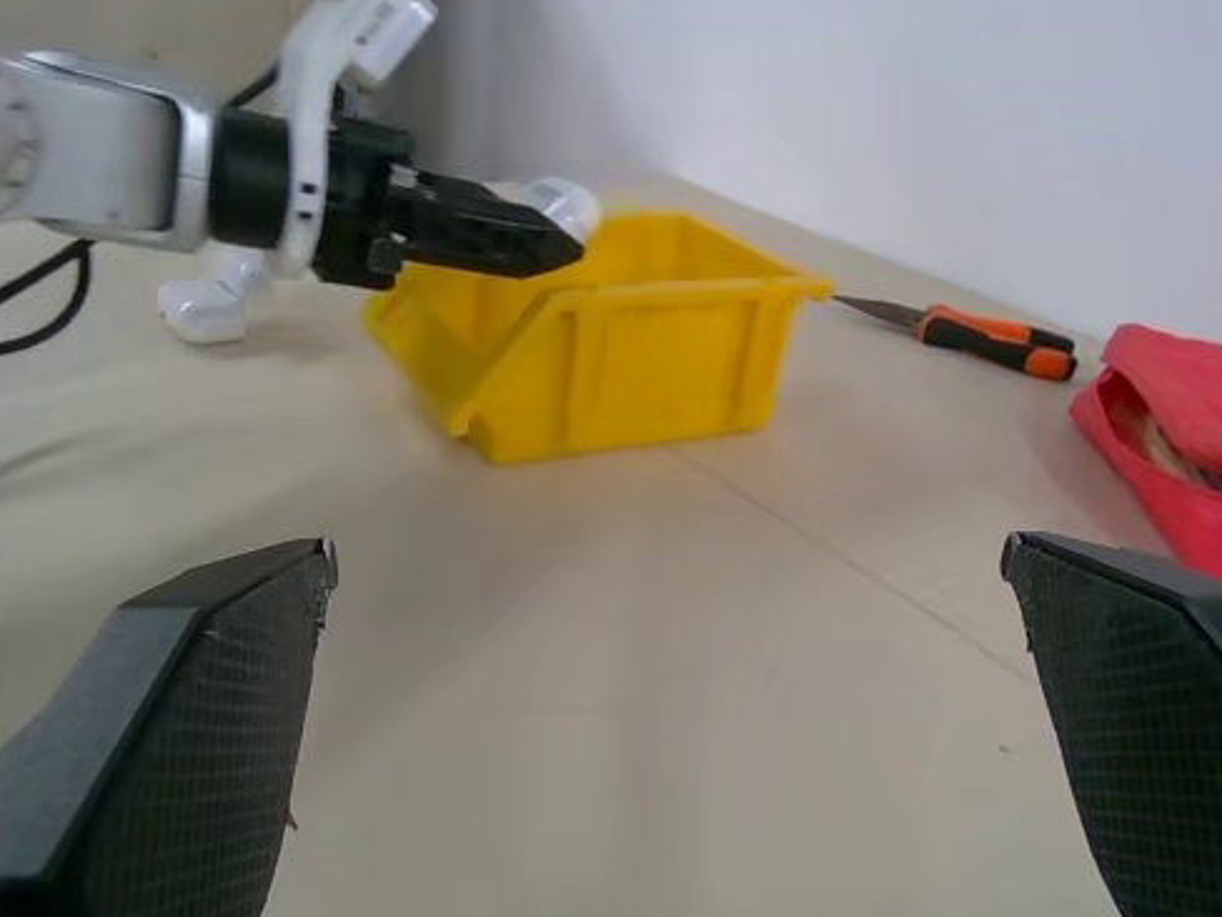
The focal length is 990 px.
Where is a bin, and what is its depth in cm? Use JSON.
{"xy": [647, 344], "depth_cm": 41.9}
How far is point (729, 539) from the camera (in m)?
0.42
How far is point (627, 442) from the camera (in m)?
0.45
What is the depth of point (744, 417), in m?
0.48
